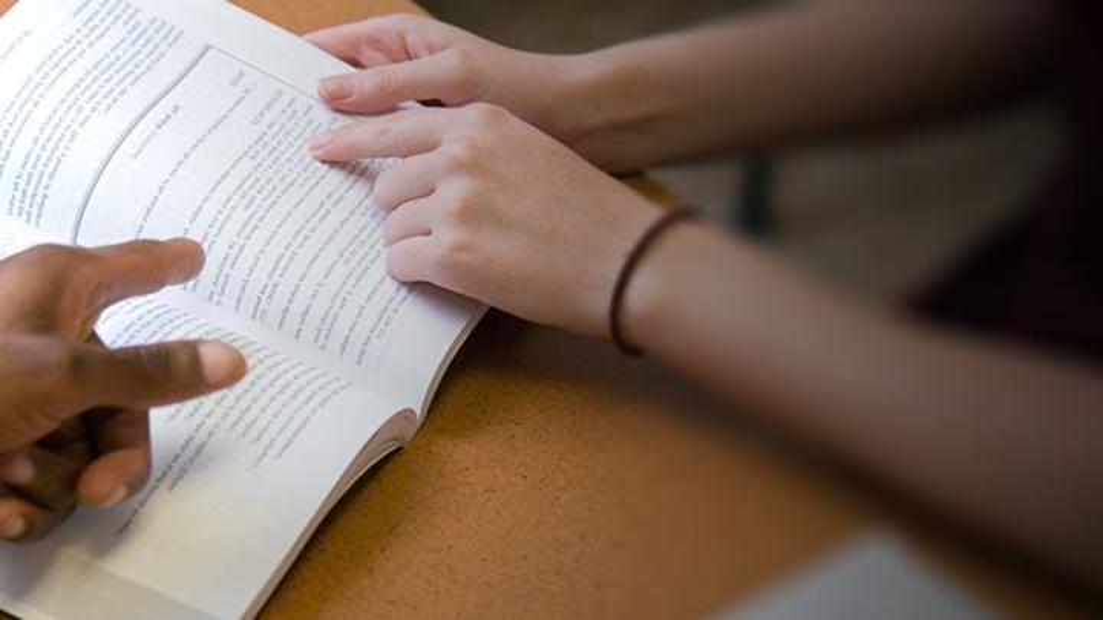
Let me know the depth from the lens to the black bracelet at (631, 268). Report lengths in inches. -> Its depth is about 36.6 inches.
